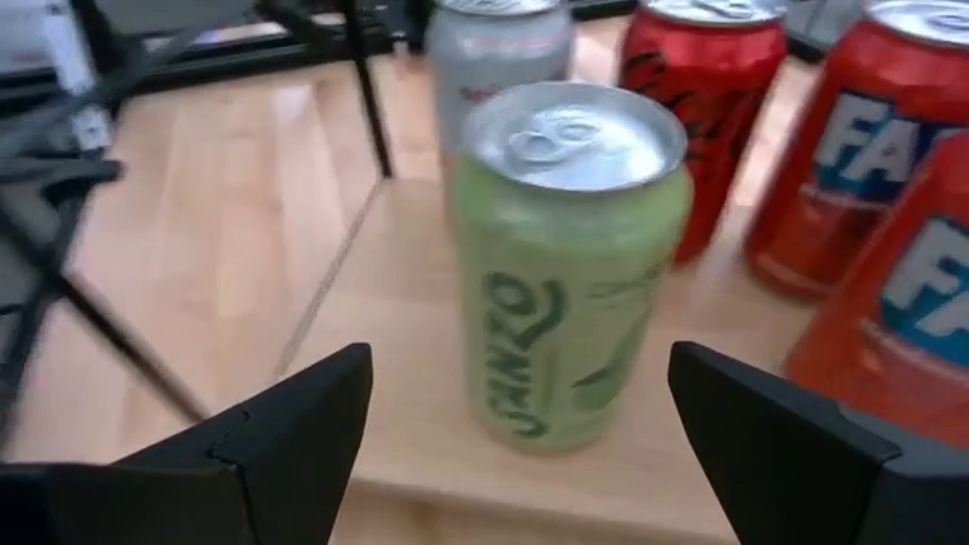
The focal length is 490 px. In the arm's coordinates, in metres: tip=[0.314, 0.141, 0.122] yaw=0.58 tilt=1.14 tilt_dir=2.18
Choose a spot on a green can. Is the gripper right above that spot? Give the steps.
Green can: pixel (573, 188)
Going straight down, the gripper lands at: (525, 514)
Gap right in the picture ≈ 0.011 m
Gap up in the picture ≈ 0.030 m
Picture right, in the arm's axes = (cos(yaw), sin(yaw)) = (cos(0.58), sin(0.58)) = (0.836, 0.548)
Picture up, in the arm's axes = (-sin(yaw), cos(yaw)) = (-0.548, 0.836)
Move = gap right × picture right + gap up × picture up = 0.011 × (0.836, 0.548) + 0.030 × (-0.548, 0.836) = (-0.007, 0.031) m
New position = tip + move = (0.314, 0.141) + (-0.007, 0.031) = (0.307, 0.172) m
Length of the move = √((-0.007)² + 0.031²) = 0.032 m
Lined up (within 0.02 m)? 0.032 ≥ 0.02, so no
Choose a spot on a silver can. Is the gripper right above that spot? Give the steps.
Silver can: pixel (500, 40)
Going straight down, the gripper lands at: (525, 514)
Gap right in the picture ≈ -0.003 m
Gap up in the picture ≈ 0.139 m
Picture right, in the arm's axes = (cos(yaw), sin(yaw)) = (cos(0.58), sin(0.58)) = (0.836, 0.548)
Picture up, in the arm's axes = (-sin(yaw), cos(yaw)) = (-0.548, 0.836)
Move = gap right × picture right + gap up × picture up = -0.003 × (0.836, 0.548) + 0.139 × (-0.548, 0.836) = (-0.079, 0.115) m
New position = tip + move = (0.314, 0.141) + (-0.079, 0.115) = (0.235, 0.256) m
Length of the move = √((-0.079)² + 0.115²) = 0.140 m
Lined up (within 0.02 m)? 0.140 ≥ 0.02, so no
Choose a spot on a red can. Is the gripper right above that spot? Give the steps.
Red can: pixel (704, 46)
Going straight down, the gripper lands at: (525, 514)
Gap right in the picture ≈ 0.073 m
Gap up in the picture ≈ 0.123 m
Picture right, in the arm's axes = (cos(yaw), sin(yaw)) = (cos(0.58), sin(0.58)) = (0.836, 0.548)
Picture up, in the arm's axes = (-sin(yaw), cos(yaw)) = (-0.548, 0.836)
Move = gap right × picture right + gap up × picture up = 0.073 × (0.836, 0.548) + 0.123 × (-0.548, 0.836) = (-0.006, 0.143) m
New position = tip + move = (0.314, 0.141) + (-0.006, 0.143) = (0.308, 0.284) m
Length of the move = √((-0.006)² + 0.143²) = 0.143 m
Lined up (within 0.02 m)? 0.143 ≥ 0.02, so no
